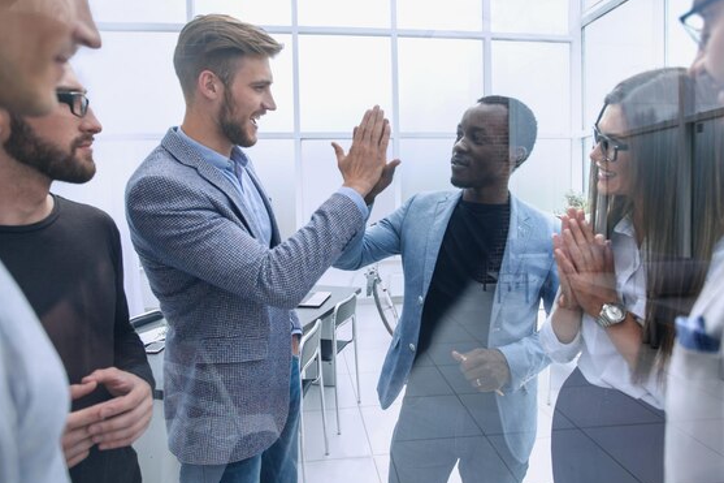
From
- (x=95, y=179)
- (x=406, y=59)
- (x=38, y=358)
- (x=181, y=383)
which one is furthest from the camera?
(x=406, y=59)

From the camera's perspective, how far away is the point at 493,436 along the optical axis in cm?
123

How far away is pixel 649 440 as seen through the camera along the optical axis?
3.58 feet

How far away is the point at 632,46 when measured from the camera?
1.13m

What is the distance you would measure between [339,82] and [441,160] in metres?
0.30

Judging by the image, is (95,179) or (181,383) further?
(181,383)

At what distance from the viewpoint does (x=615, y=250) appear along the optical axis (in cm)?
106

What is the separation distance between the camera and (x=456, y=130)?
1057 mm

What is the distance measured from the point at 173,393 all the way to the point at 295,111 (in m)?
0.56

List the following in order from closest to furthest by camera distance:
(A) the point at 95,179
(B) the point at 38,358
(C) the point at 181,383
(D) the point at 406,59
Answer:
(B) the point at 38,358 → (A) the point at 95,179 → (C) the point at 181,383 → (D) the point at 406,59

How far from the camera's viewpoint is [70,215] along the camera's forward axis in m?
0.61

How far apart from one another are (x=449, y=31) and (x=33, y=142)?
875 millimetres

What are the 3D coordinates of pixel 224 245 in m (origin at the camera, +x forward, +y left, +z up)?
(0.75, 0.23, -0.01)

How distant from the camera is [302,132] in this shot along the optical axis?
0.87 metres

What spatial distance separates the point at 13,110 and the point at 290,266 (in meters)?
0.42

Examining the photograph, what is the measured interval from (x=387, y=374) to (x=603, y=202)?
2.20 ft

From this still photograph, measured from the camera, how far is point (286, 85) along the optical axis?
852mm

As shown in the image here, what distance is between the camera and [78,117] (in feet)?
2.00

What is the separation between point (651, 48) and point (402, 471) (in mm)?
1217

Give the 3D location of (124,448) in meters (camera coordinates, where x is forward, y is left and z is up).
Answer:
(0.68, 0.35, -0.30)

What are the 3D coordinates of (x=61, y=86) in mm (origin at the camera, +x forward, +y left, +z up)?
(572, 378, 195)

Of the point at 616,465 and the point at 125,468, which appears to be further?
the point at 616,465
